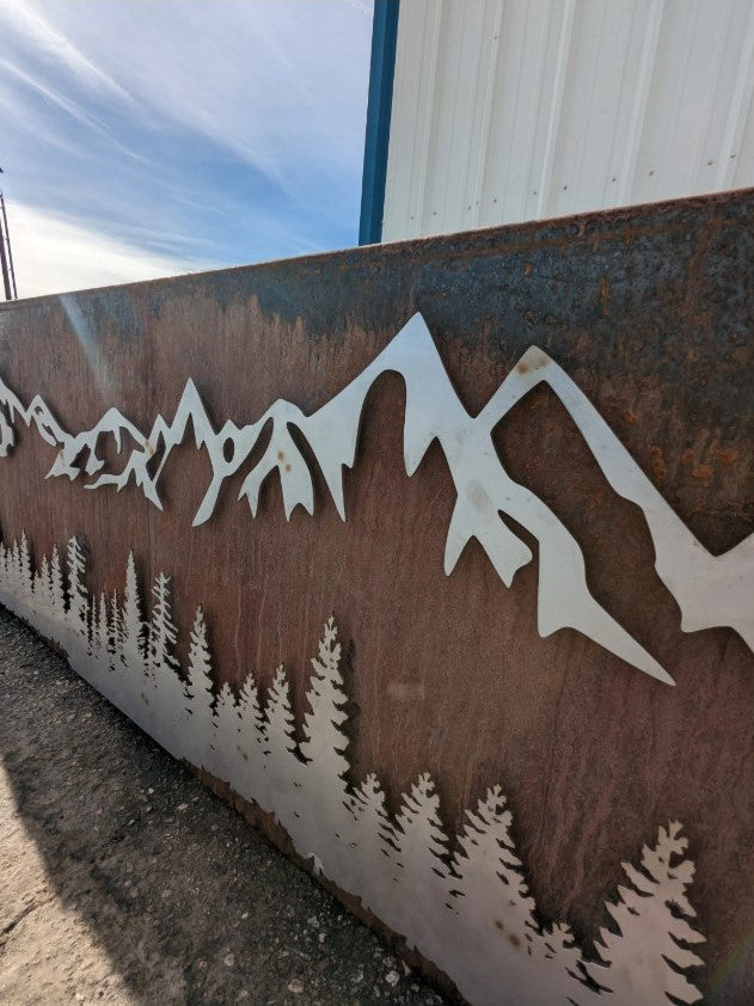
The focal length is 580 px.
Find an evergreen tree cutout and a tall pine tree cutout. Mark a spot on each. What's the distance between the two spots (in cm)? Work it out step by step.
Evergreen tree cutout: pixel (651, 928), depth ≈ 84.4 cm
Tall pine tree cutout: pixel (326, 737), depth ≈ 120.7 cm
Gap in the image plane ≈ 52.5 cm
Depth gap = 120.7 − 84.4 = 36.3 cm
Total distance = √(gap in the image plane² + depth gap²) = √(52.5² + 36.3²) = 63.8 cm
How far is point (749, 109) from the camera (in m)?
1.28
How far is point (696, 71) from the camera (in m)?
1.33
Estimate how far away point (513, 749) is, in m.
0.94
